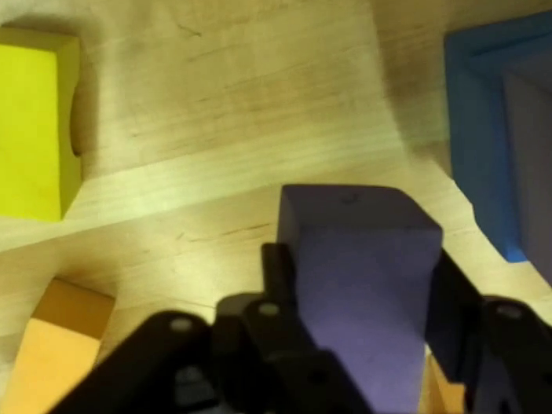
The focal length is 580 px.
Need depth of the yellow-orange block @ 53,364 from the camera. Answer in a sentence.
The distance from the camera to the yellow-orange block @ 53,364 is 28.9 cm.
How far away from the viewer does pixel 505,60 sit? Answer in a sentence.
From the viewpoint of this photo, pixel 505,60 is 20.9 cm away.
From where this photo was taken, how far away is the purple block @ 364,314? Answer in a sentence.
The purple block @ 364,314 sits 15.4 cm from the camera.
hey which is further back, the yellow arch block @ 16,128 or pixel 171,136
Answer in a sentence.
Between the yellow arch block @ 16,128 and pixel 171,136, the object deeper in the scene is pixel 171,136.
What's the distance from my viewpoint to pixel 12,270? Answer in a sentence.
From the lens, pixel 12,270 is about 30.6 cm away.
